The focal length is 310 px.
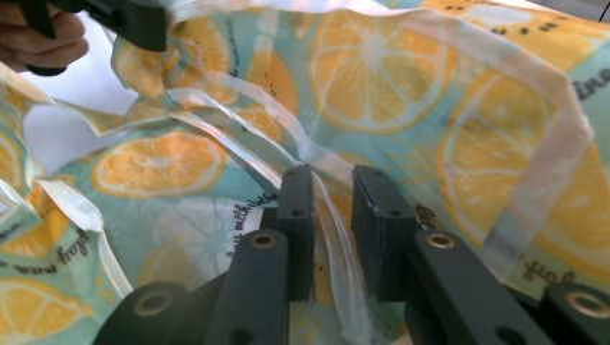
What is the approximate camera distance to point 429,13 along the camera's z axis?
98mm

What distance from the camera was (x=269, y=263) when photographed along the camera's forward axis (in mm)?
61

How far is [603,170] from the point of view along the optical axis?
71mm

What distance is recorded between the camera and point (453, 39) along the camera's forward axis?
0.09 metres

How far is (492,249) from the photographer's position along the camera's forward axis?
0.09 m

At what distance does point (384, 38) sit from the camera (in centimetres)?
11.7

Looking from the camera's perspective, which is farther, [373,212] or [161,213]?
[161,213]

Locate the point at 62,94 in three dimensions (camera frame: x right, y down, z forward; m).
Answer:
(-0.255, -0.084, 0.327)

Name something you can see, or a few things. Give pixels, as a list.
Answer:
- cloth [373, 65]

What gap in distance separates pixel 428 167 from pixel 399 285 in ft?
0.13

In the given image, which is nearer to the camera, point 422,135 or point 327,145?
point 422,135

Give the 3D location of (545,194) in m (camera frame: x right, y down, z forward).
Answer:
(0.061, 0.005, 0.078)

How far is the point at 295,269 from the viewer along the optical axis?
0.257 ft

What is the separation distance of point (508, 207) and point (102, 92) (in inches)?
14.61

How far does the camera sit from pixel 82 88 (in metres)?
0.33

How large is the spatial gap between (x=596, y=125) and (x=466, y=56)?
36 millimetres

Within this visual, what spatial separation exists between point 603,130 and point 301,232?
7.4 centimetres

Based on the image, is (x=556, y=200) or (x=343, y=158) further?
(x=343, y=158)
